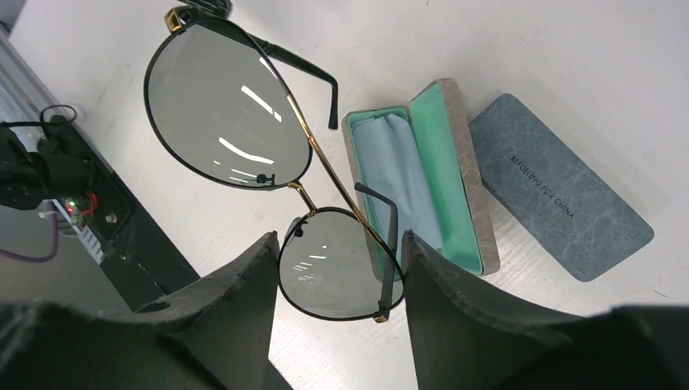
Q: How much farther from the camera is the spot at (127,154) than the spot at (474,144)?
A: 0.171 metres
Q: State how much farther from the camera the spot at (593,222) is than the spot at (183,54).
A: 0.144 metres
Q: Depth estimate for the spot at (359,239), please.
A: 0.137 metres
